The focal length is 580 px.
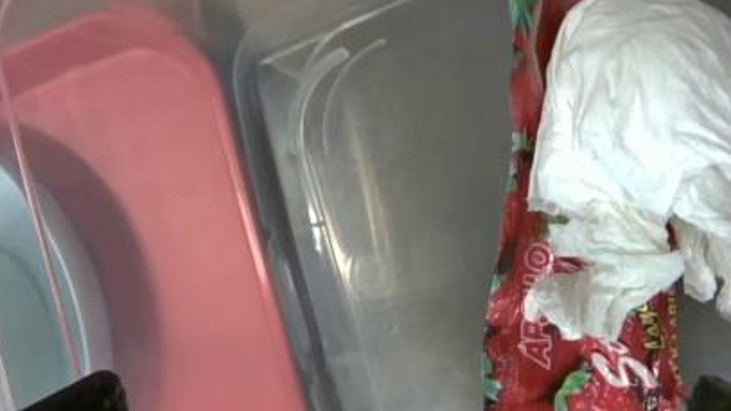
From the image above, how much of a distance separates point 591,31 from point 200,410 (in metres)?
0.20

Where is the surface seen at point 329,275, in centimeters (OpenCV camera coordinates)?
(-1.2, 2.4, 20.1)

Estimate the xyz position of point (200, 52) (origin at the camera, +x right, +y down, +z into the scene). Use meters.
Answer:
(-0.058, -0.054, 0.207)

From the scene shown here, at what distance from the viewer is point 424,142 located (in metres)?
0.18

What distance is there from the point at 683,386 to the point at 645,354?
0.048ft

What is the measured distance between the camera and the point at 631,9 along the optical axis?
0.12 metres

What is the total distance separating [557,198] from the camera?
0.433ft

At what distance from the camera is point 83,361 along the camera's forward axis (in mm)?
239

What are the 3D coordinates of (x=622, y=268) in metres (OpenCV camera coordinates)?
(0.059, 0.014, 0.131)

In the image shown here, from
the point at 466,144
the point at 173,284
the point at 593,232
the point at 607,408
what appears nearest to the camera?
the point at 593,232

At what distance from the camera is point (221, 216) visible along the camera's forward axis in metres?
0.22

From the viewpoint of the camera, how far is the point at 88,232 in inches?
9.61

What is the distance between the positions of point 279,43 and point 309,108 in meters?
0.03

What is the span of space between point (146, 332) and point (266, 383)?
57 millimetres

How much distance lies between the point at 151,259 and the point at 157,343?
0.03m

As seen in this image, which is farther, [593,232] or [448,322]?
[448,322]

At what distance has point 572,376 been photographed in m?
0.15

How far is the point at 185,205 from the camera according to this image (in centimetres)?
22.3

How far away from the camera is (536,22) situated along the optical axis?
137mm

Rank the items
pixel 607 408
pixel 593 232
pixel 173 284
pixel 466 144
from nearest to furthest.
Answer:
pixel 593 232 < pixel 607 408 < pixel 466 144 < pixel 173 284

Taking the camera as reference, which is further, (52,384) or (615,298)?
(52,384)

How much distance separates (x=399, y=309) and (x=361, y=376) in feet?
0.09
